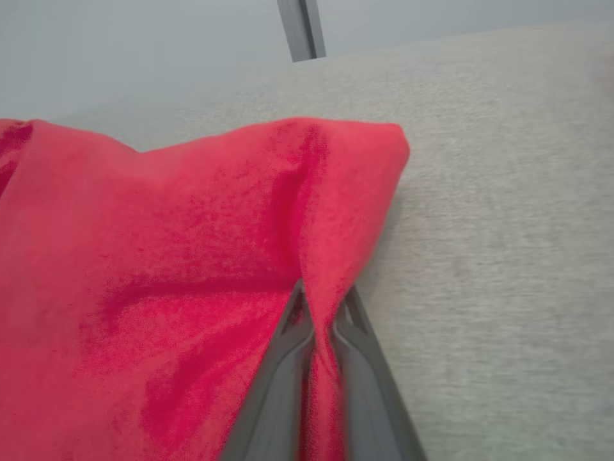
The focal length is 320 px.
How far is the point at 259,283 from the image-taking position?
0.354ft

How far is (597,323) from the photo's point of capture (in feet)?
0.282

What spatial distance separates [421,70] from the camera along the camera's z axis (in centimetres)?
22.5

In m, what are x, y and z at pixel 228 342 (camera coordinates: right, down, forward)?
(-0.025, 0.036, 0.099)

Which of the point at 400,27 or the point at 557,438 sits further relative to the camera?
the point at 400,27

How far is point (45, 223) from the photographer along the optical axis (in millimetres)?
126

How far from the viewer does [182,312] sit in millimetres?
109

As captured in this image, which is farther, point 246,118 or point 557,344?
point 246,118

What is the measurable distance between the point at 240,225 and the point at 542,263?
0.102 metres

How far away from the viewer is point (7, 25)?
25.56 inches

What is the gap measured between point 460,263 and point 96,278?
5.10 inches

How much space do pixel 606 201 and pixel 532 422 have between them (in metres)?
0.090

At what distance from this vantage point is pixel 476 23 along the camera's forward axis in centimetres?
52.8

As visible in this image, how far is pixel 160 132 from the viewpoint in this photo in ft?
0.788

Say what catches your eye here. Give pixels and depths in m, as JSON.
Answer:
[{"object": "cloth", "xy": [164, 256], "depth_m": 0.111}]

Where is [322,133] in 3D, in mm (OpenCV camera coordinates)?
(5, -32, 106)

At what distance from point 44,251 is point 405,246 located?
0.137 meters

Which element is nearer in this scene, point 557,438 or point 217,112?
point 557,438
